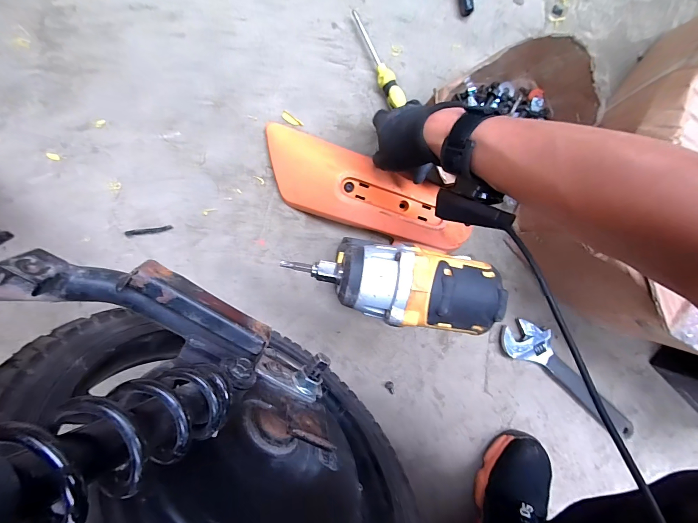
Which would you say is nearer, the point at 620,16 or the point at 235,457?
the point at 235,457

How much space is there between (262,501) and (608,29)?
2.594 ft

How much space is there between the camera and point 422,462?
1.667ft

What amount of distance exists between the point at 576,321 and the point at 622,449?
37.4 cm

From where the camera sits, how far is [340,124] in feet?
1.550

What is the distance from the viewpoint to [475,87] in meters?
0.478

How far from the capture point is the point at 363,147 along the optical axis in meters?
0.481

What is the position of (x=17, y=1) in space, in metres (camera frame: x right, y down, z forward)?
(-0.435, -0.342, 0.417)

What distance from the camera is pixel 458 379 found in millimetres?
513

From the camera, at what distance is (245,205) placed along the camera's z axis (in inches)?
18.22

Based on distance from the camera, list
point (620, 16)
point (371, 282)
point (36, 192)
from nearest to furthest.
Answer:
1. point (371, 282)
2. point (36, 192)
3. point (620, 16)

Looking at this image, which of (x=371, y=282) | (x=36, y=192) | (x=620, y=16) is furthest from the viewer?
(x=620, y=16)

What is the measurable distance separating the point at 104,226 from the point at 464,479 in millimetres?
674

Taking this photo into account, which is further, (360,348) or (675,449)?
(675,449)

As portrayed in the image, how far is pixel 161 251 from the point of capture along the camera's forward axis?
447 millimetres

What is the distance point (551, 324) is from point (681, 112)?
0.324m

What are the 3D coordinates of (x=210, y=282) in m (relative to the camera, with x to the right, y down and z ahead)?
(-0.199, 0.030, 0.454)

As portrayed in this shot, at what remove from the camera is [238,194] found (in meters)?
0.461

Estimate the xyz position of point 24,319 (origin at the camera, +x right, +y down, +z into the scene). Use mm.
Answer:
(-454, 81, 444)

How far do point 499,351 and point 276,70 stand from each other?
552 mm

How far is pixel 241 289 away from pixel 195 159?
0.641ft

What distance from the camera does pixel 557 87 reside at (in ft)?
1.535

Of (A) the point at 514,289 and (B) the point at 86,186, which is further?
(A) the point at 514,289
